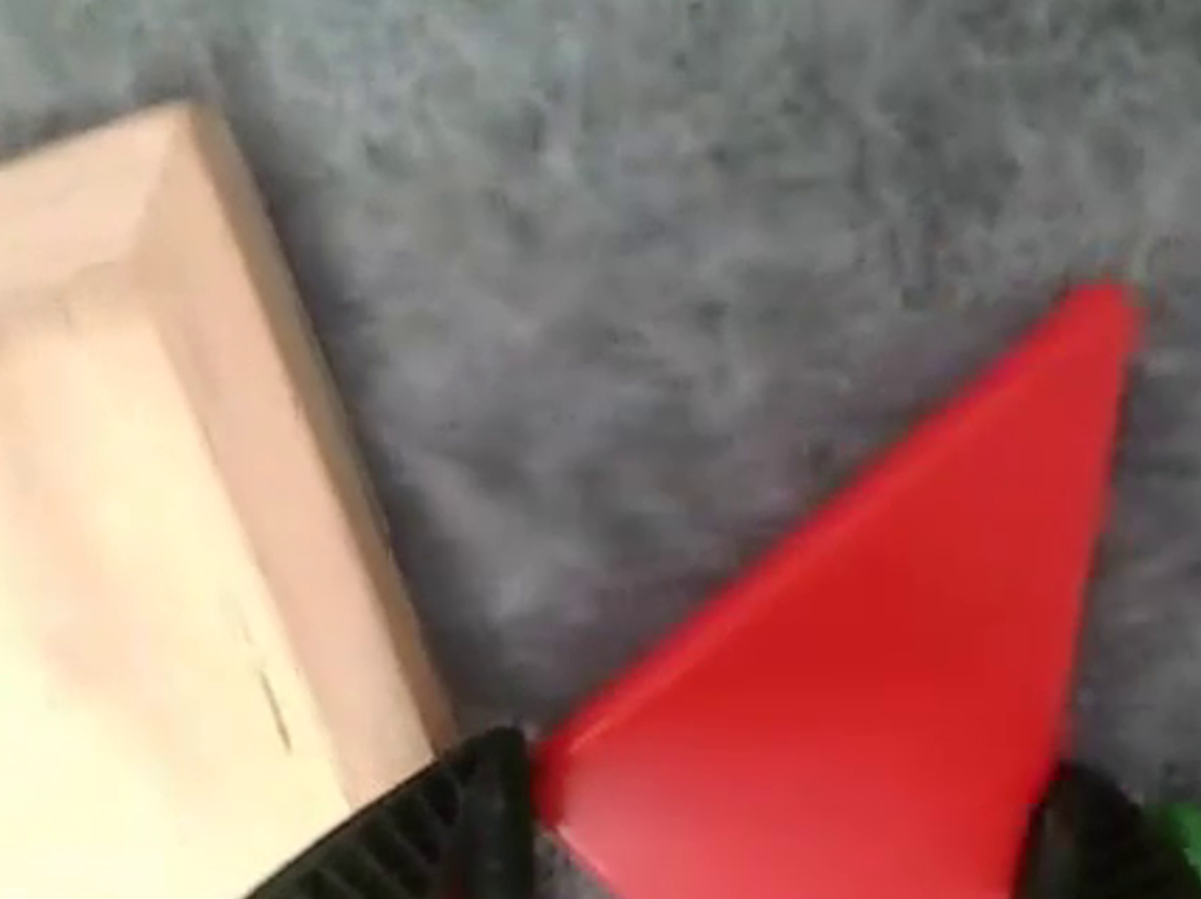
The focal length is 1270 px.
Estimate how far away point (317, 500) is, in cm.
11.1
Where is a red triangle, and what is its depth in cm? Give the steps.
Position in the image: (804, 787)
Edge pixels: (658, 648), (1060, 722)
Span in the image = sqrt((1060 - 658)^2 + (722 - 648)^2) = 409 px
True span ≈ 3.6 cm
Depth = focal length * true span / span in the image = 1270 * 3.6 / 409 = 11.2 cm
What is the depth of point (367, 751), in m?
0.120
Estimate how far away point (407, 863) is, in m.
0.103
